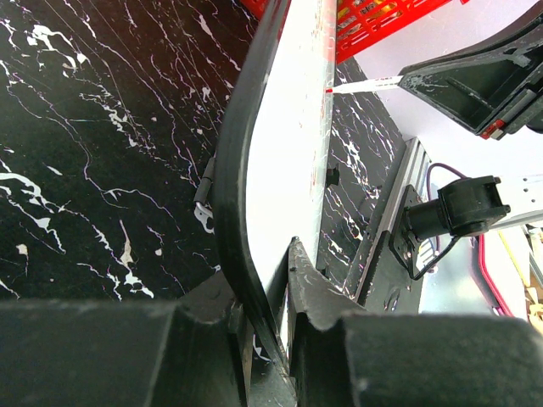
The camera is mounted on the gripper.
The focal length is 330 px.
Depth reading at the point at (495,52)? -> 26.2 cm
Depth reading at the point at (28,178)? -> 22.2 cm
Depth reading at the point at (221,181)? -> 6.8 cm
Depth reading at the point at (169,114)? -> 32.0 cm
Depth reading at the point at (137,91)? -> 30.4 cm
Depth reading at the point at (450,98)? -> 28.8 cm
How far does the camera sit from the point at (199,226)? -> 30.4 cm
